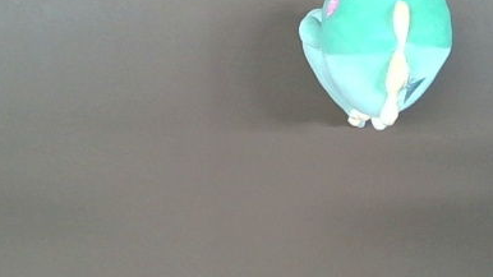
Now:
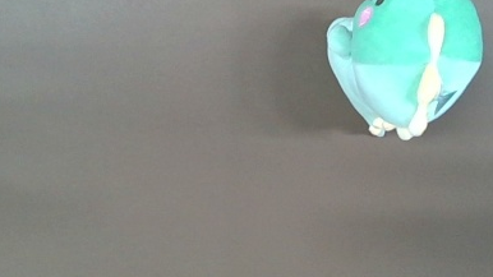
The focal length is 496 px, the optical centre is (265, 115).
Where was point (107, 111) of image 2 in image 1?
[86, 113]
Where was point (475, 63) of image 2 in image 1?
[444, 49]
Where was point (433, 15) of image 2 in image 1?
[398, 2]
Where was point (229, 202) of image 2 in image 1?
[212, 199]
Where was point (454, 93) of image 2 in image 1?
[422, 81]
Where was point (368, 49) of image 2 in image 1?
[335, 39]
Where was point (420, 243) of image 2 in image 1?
[406, 232]
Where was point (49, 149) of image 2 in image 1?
[29, 153]
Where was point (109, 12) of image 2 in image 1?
[82, 12]
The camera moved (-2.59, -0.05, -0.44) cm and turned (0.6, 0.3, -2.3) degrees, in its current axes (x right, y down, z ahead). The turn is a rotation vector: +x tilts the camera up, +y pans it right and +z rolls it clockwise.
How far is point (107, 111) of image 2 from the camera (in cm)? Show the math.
Same point in image 1: (86, 113)
Lens distortion: small
With the camera's turn undone = (86, 113) rotated by (-0.6, -0.3, 2.3) degrees = (83, 111)
Parallax in x = 83 - 107 = -24 px
Pixels from centre = 83 - 265 = -182 px
Depth = (focal length * move right - pixels from centre * move ahead) / parallax = (496 * (-2.59) - (-182) * (-0.44)) / (-24) = (-1284.64 - 80.08) / (-24) = -1364.72 / (-24) = 56.9 cm
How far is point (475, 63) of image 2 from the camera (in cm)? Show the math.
Same point in image 1: (444, 49)
Lens distortion: small
With the camera's turn undone = (444, 49) rotated by (-0.6, -0.3, 2.3) degrees = (443, 62)
Parallax in x = 443 - 475 = -32 px
Pixels from centre = 443 - 265 = 178 px
Depth = (focal length * move right - pixels from centre * move ahead) / parallax = (496 * (-2.59) - 178 * (-0.44)) / (-32) = (-1284.64 - (-78.32)) / (-32) = -1206.32 / (-32) = 37.7 cm
